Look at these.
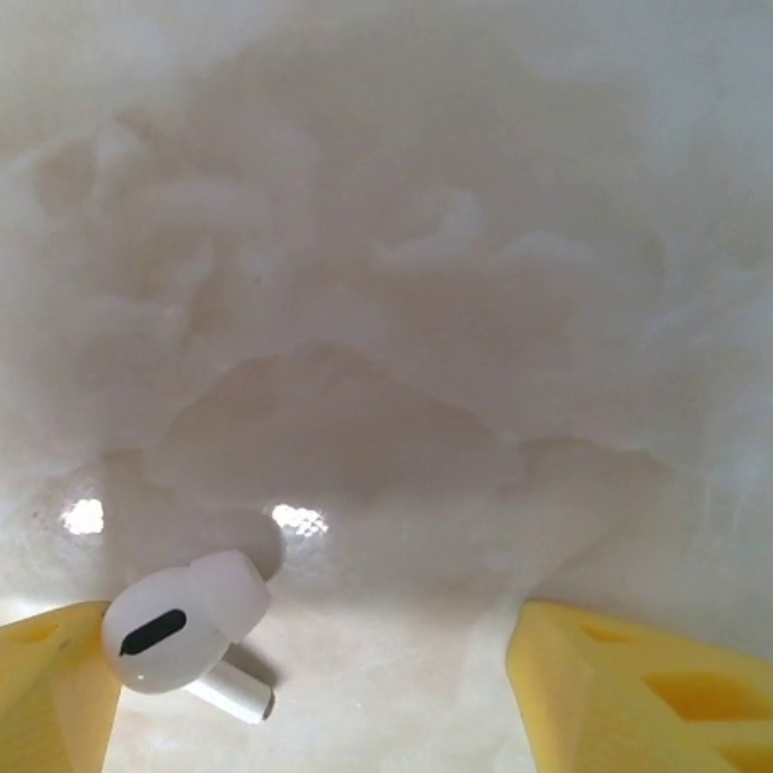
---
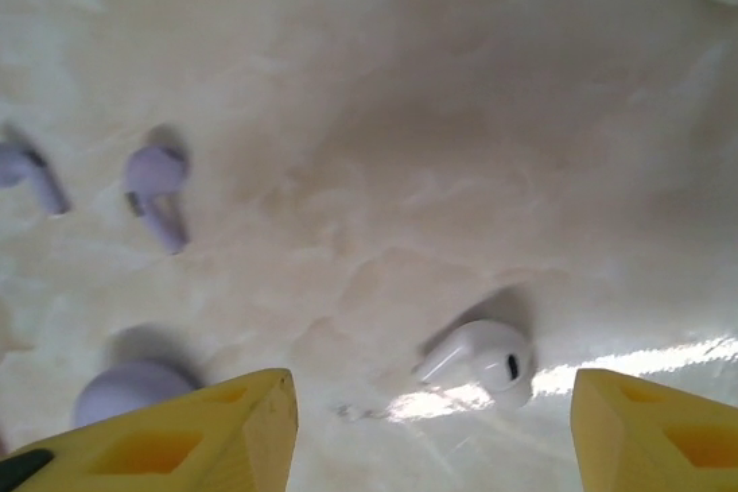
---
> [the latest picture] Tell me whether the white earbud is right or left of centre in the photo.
right
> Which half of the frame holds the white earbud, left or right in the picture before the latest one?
left
